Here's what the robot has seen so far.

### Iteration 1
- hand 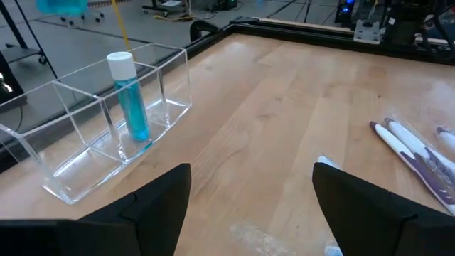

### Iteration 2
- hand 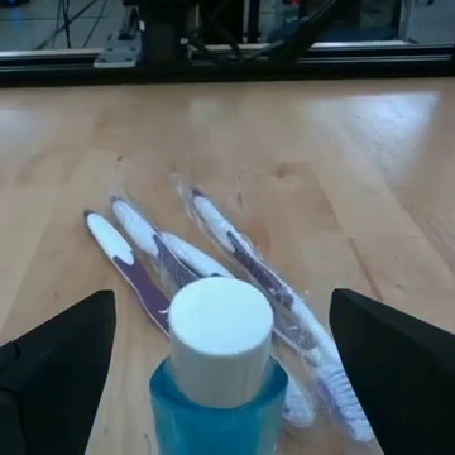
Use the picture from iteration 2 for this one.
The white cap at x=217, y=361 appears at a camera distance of eighty-two millimetres.
